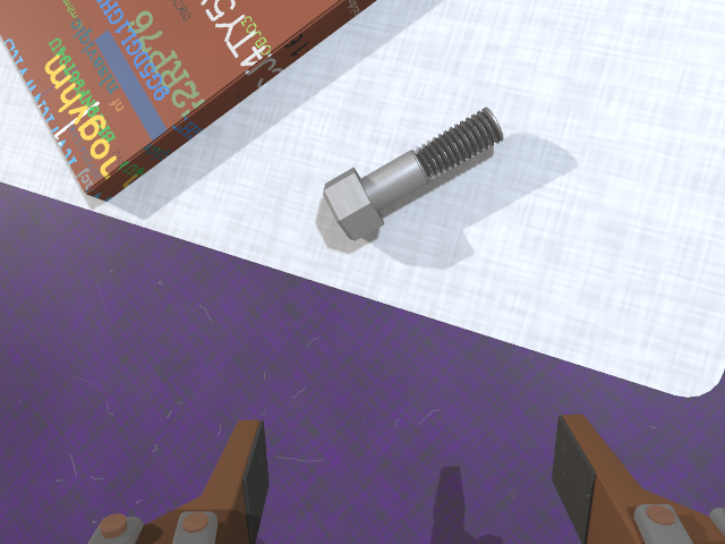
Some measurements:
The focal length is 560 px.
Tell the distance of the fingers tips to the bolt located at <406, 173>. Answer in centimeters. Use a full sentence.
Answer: The distance separating the bolt located at <406, 173> from the fingertips is 12.0 centimeters.
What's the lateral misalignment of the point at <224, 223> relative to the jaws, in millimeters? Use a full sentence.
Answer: The side-to-side move that centers the gripper on the point at <224, 223> is 77 millimeters left.
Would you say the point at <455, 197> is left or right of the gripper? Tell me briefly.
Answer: Measured against the claw, the point at <455, 197> lies right.
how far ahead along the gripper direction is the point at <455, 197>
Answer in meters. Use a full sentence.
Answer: Measured along the approach axis, the fingertips are short of the point at <455, 197> by 0.119 meters.
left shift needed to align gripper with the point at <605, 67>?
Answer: No.
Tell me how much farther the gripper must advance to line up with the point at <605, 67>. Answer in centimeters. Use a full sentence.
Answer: The axial distance from the jaws to the point at <605, 67> is 12.9 centimeters.
